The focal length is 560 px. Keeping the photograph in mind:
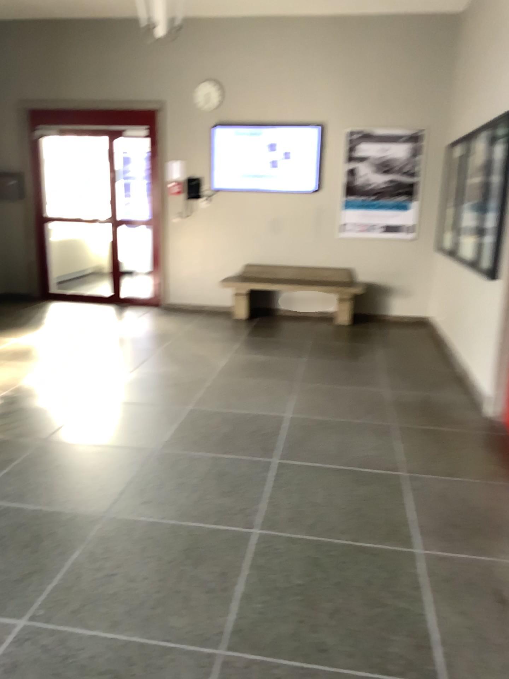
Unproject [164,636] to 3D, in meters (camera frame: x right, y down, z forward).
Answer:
(-0.30, 0.98, 1.84)

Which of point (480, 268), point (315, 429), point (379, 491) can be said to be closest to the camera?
point (379, 491)

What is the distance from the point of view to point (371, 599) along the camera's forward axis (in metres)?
2.04

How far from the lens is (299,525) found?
2.47 m

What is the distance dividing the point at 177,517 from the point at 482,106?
13.2ft

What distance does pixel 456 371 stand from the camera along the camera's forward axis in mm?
4727

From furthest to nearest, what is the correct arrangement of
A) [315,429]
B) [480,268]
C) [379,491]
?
[480,268] → [315,429] → [379,491]

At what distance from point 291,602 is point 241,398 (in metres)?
2.04

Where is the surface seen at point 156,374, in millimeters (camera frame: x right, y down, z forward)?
(-786, 289, 4449)

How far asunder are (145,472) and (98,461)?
0.99ft

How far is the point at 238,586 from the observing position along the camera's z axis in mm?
2082

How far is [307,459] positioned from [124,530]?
3.63 ft

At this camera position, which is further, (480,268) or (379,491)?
(480,268)

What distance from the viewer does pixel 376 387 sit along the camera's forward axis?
14.1 ft

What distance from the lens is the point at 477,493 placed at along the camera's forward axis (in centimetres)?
277

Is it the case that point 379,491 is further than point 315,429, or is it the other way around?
point 315,429

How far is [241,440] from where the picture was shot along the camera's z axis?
3305mm

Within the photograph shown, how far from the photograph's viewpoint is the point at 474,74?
4.88 m

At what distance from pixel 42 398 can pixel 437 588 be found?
2.89 metres

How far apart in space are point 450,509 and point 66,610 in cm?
172

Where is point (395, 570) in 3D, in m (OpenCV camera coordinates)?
(0.55, 0.91, 2.20)

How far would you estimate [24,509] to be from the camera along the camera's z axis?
256 cm
